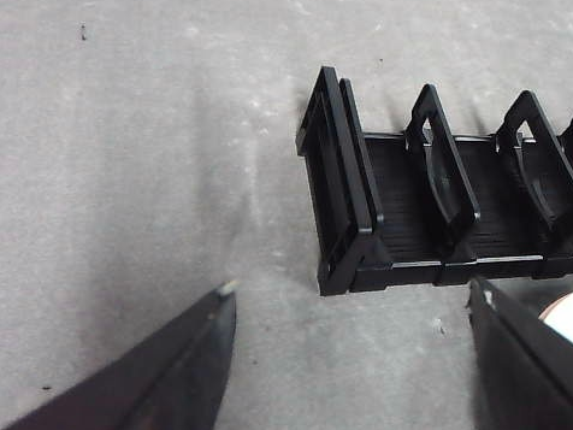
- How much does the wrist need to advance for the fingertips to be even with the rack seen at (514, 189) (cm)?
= 28.1
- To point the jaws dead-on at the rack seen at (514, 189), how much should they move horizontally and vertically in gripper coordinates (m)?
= right 0.121; down 0.093
